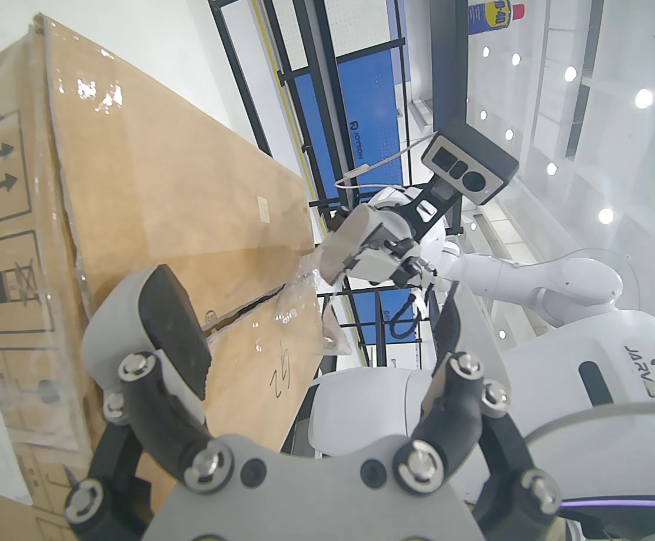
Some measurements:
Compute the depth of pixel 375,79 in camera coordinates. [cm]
About 260.2 cm.
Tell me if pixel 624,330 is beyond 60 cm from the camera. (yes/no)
No.
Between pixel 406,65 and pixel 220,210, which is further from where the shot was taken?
Pixel 406,65.
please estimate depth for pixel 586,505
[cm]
About 31.5 cm.
